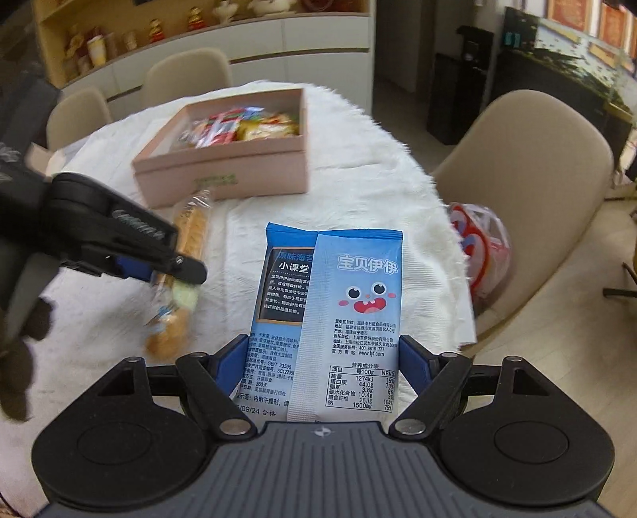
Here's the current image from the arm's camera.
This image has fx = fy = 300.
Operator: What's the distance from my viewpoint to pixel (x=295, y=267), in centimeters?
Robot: 14.6 cm
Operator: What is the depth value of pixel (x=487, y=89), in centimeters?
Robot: 170.3 cm
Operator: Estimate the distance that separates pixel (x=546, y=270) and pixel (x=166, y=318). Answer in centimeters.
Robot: 54.9 cm
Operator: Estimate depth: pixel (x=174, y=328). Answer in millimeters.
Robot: 180 mm
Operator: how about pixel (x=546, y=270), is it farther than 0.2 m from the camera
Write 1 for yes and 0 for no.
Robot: 1
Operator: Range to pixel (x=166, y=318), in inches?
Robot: 6.9 in
